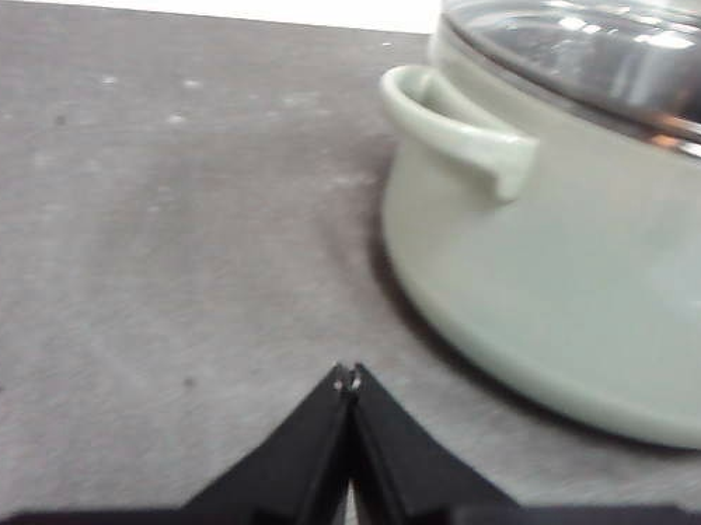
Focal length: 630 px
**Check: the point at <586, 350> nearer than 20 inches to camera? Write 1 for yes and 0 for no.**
1

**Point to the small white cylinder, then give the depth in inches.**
I don't see a small white cylinder.

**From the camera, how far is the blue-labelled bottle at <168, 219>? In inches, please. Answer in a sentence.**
I can't find the blue-labelled bottle in this picture.

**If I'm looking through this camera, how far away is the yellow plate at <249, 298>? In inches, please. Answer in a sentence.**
I can't find the yellow plate in this picture.

